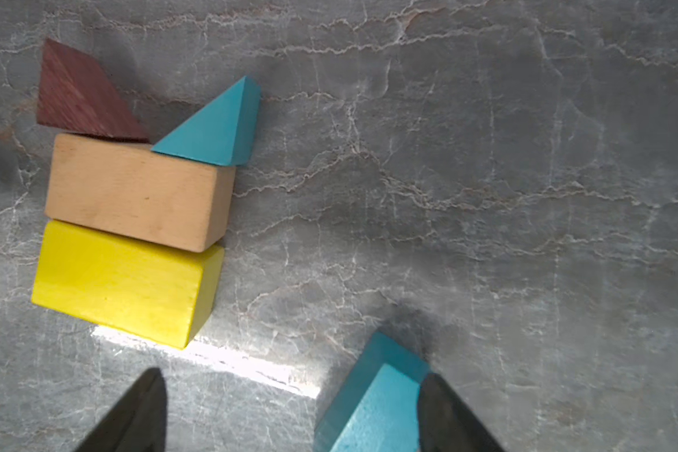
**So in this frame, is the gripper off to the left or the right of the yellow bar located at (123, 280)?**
right

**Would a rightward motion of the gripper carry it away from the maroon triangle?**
yes

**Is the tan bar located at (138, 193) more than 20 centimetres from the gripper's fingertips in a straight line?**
no

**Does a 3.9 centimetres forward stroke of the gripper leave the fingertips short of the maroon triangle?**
yes

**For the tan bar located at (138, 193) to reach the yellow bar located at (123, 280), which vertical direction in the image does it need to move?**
down

